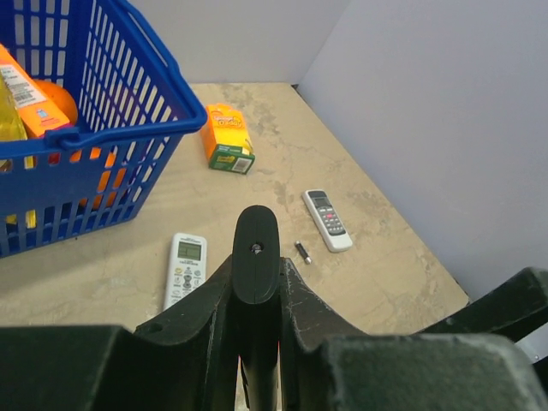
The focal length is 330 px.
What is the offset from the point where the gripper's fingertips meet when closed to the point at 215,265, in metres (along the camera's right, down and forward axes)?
(-0.084, 0.057, 0.332)

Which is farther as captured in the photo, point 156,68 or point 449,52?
point 449,52

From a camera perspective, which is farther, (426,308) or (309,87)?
(309,87)

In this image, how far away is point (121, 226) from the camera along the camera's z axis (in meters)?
0.446

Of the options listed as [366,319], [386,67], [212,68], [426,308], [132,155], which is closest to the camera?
[132,155]

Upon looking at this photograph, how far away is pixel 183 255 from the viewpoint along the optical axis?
17.39 inches

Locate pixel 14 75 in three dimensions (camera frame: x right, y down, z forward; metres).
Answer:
(-0.283, -0.142, 0.354)

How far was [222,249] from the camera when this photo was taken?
501 millimetres

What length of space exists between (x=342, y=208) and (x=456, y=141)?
28.6cm

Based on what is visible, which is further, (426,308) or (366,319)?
(426,308)

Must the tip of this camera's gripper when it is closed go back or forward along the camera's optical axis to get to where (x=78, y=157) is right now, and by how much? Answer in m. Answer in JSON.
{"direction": "forward", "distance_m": 0.148}

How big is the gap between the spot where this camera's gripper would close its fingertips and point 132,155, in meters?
0.236

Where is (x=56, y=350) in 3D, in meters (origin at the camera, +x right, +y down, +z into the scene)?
(-0.021, 0.013, 0.031)

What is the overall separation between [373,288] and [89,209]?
0.471 meters

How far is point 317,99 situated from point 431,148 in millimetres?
346

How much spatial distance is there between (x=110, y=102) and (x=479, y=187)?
2.301 feet

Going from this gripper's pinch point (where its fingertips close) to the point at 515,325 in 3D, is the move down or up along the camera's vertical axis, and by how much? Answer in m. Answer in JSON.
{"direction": "down", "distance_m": 0.029}

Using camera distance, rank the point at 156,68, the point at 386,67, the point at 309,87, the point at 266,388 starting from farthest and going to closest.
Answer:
1. the point at 309,87
2. the point at 386,67
3. the point at 156,68
4. the point at 266,388

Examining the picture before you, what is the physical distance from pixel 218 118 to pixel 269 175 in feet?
0.463

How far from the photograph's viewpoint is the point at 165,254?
1.485ft

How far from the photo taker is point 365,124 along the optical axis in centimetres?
84.7

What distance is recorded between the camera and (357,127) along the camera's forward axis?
34.04 inches

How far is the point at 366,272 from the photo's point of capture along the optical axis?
619 millimetres

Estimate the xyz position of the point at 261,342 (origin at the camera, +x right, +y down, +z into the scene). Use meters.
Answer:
(-0.006, 0.042, 0.103)

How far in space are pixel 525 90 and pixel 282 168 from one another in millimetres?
471

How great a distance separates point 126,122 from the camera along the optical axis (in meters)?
0.422

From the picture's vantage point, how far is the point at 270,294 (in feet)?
0.303
